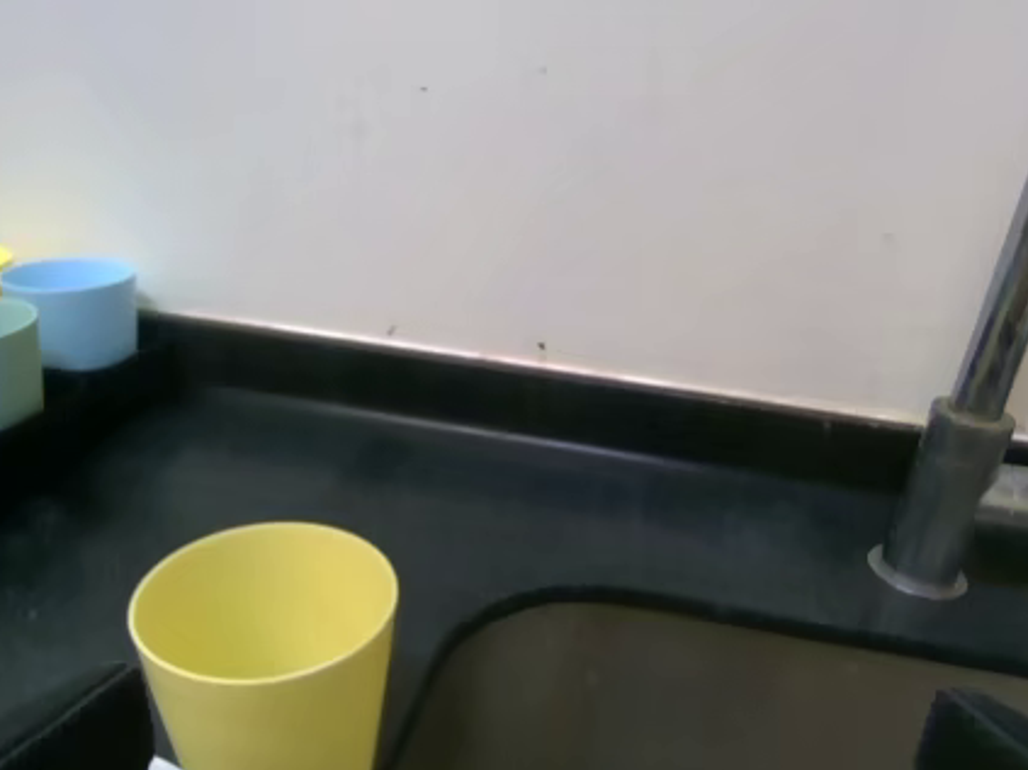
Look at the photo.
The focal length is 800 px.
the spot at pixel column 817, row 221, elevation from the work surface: 153 mm
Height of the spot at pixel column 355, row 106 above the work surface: 187 mm
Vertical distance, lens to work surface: 236 mm
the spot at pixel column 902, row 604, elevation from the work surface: 0 mm
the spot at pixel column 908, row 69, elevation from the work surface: 236 mm
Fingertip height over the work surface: 163 mm
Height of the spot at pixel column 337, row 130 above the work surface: 172 mm
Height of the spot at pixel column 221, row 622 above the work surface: 53 mm
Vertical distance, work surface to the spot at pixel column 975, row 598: 0 mm
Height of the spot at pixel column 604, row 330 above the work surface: 71 mm
